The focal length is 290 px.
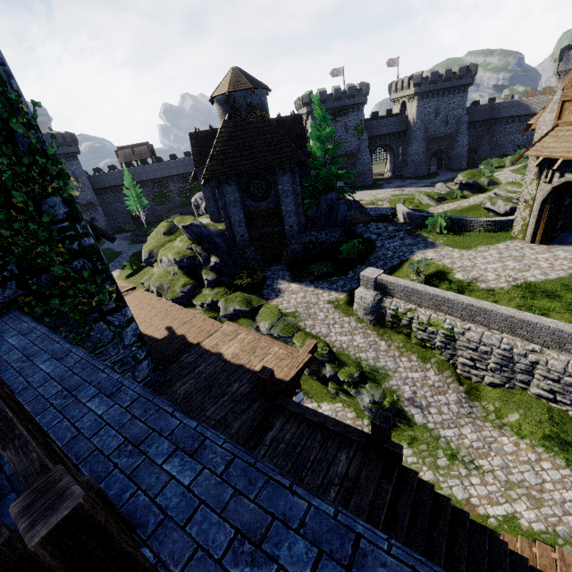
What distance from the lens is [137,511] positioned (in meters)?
2.25

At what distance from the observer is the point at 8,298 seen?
6035mm

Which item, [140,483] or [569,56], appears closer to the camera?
[140,483]

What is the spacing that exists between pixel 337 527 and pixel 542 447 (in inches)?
550

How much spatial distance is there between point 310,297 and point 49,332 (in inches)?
605

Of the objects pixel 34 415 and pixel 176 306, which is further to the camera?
pixel 176 306

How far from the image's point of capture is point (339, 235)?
22312 millimetres

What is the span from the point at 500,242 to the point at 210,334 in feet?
58.0

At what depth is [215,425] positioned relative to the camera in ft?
24.3

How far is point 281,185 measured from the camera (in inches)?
798

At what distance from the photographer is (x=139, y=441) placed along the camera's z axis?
2.80 metres

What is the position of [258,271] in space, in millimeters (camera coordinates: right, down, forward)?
(-2002, -1083, 21000)

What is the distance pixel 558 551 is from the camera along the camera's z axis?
7023 millimetres

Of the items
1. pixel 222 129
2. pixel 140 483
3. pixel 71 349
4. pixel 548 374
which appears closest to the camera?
pixel 140 483

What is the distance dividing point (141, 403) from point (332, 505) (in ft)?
7.47

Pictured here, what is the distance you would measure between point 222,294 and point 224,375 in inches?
455

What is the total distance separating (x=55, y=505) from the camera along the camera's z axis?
70 cm

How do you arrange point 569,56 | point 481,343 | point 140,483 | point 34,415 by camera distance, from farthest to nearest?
point 569,56, point 481,343, point 34,415, point 140,483

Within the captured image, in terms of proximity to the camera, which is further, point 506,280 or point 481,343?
point 506,280

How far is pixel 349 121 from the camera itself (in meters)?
52.7

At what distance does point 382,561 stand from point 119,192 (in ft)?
221

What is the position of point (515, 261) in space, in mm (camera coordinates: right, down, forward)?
(12149, -1302, 15156)

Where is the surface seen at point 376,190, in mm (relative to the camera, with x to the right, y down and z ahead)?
(16147, -16942, 50906)
